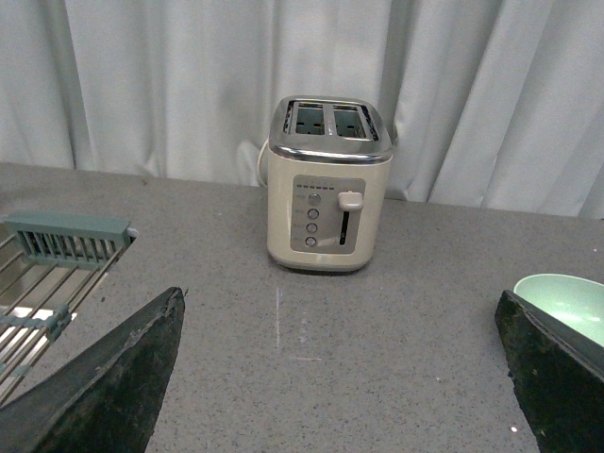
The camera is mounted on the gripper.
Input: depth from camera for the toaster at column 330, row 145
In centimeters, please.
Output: 43.3 cm
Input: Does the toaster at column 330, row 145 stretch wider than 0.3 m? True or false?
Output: False
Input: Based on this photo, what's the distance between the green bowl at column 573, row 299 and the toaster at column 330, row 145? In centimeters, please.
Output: 35.2 cm
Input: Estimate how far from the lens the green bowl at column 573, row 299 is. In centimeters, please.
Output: 45.8 cm
